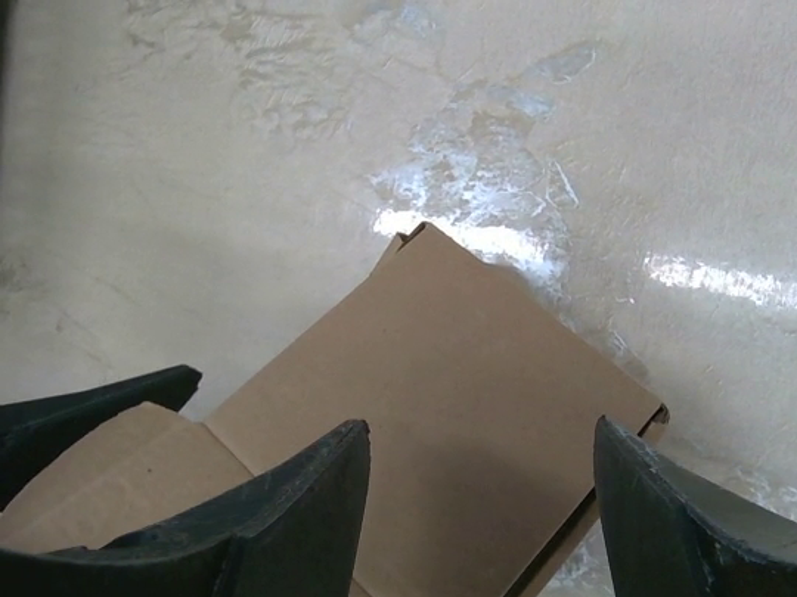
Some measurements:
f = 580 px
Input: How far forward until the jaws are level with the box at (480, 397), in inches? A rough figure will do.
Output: 1 inch
